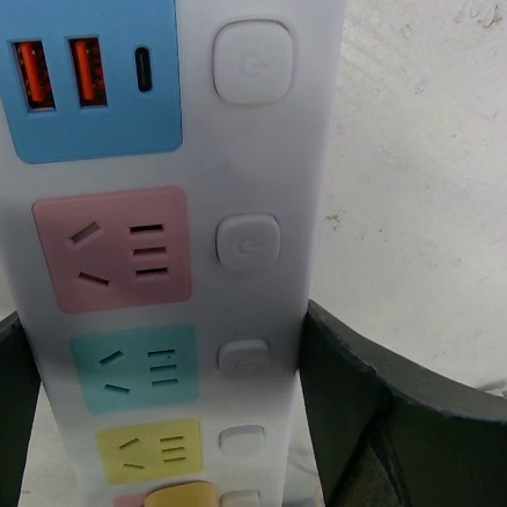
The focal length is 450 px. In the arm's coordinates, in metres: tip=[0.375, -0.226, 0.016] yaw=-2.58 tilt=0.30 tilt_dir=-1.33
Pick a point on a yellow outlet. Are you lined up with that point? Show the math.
Yellow outlet: pixel (163, 449)
Spot straight below the gripper: (175, 307)
Offset right in the picture: about -0.006 m
Offset up in the picture: about -0.043 m
Picture right, in the arm's axes = (cos(yaw), sin(yaw)) = (cos(-2.58), sin(-2.58)) = (-0.846, -0.533)
Picture up, in the arm's axes = (-sin(yaw), cos(yaw)) = (0.533, -0.846)
Move = offset right * picture right + offset up * picture up = -0.006 * (-0.846, -0.533) + (-0.043) * (0.533, -0.846) = (-0.018, 0.040) m
Target = tip + move = (0.375, -0.226) + (-0.018, 0.040) = (0.357, -0.186) m
Length of the move = sqrt((-0.018)^2 + 0.040^2) = 0.044 m
Lined up (within 0.02 m)? 0.044 >= 0.02, so no
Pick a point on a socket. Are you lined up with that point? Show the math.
Socket: pixel (115, 247)
Spot straight below the gripper: (175, 307)
Offset right in the picture: about -0.014 m
Offset up in the picture: about 0.041 m
Picture right, in the arm's axes = (cos(yaw), sin(yaw)) = (cos(-2.58), sin(-2.58)) = (-0.846, -0.533)
Picture up, in the arm's axes = (-sin(yaw), cos(yaw)) = (0.533, -0.846)
Move = offset right * picture right + offset up * picture up = -0.014 * (-0.846, -0.533) + 0.041 * (0.533, -0.846) = (0.034, -0.027) m
Target = tip + move = (0.375, -0.226) + (0.034, -0.027) = (0.409, -0.253) m
Length of the move = sqrt(0.034^2 + (-0.027)^2) = 0.043 m
Lined up (within 0.02 m)? 0.043 >= 0.02, so no
